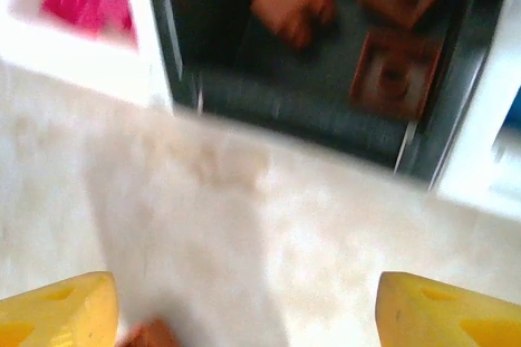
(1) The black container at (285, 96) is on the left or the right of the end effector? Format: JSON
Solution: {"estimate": "right"}
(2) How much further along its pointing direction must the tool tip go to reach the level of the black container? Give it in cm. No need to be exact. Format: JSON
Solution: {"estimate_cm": 10}
